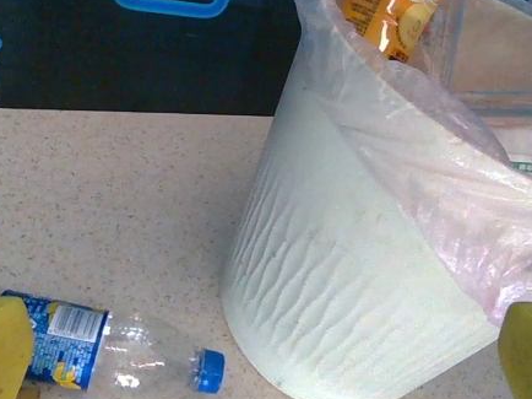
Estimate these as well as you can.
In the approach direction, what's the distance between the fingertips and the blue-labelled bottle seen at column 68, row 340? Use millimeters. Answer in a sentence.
In the gripper's forward direction, the gap from the tips to the blue-labelled bottle seen at column 68, row 340 measures 162 millimeters.
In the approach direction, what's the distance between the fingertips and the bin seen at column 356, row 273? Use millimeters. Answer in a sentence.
In the gripper's forward direction, the gap from the tips to the bin seen at column 356, row 273 measures 150 millimeters.
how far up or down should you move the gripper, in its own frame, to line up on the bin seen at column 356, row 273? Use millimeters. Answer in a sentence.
The TCP, moving up or down in the end effector's frame to center on the bin seen at column 356, row 273, needs to go 119 millimeters down.
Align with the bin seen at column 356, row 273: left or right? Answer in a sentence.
In this image, the bin seen at column 356, row 273 sits on the gripper's right.
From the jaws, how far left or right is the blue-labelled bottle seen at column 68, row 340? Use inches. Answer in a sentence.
To line the gripper up with the blue-labelled bottle seen at column 68, row 340, it needs to move 5.3 inches left.
